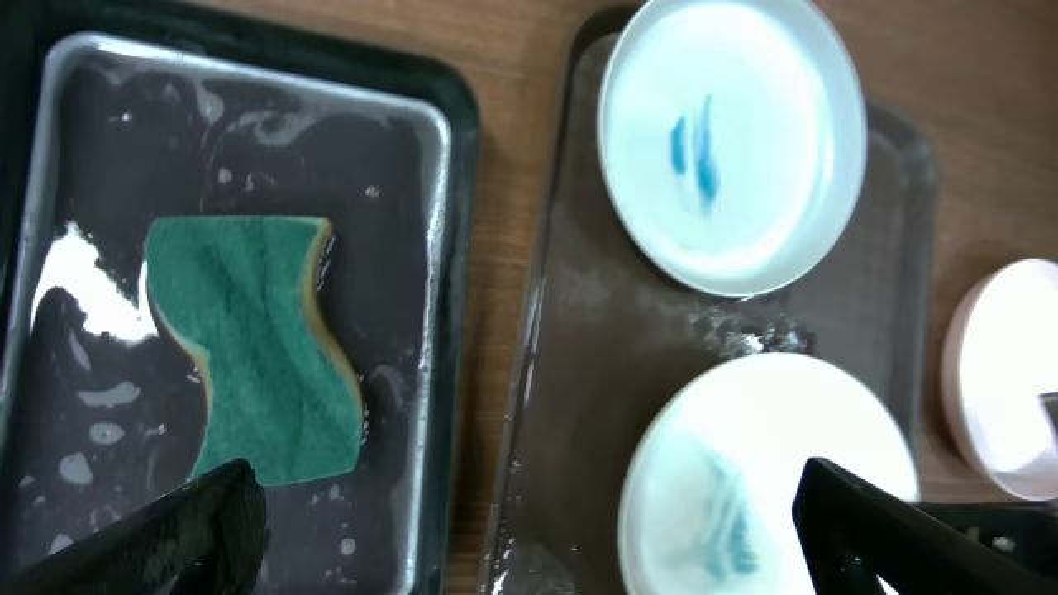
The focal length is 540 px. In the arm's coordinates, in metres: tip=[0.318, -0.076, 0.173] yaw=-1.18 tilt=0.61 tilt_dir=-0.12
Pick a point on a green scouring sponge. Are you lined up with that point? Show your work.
Green scouring sponge: pixel (233, 265)
Going straight down, the gripper lands at: (411, 388)
Gap right in the image ≈ -0.077 m
Gap up in the image ≈ 0.054 m
Image right, in the arm's axes = (cos(yaw), sin(yaw)) = (cos(-1.18), sin(-1.18)) = (0.381, -0.925)
Image up, in the arm's axes = (-sin(yaw), cos(yaw)) = (0.925, 0.381)
Move = gap right × image right + gap up × image up = -0.077 × (0.381, -0.925) + 0.054 × (0.925, 0.381) = (0.021, 0.092) m
Target = tip + move = (0.318, -0.076) + (0.021, 0.092) = (0.339, 0.016) m
Length of the move = √(0.021² + 0.092²) = 0.094 m
Lined up (within 0.02 m)? 0.094 ≥ 0.02, so no
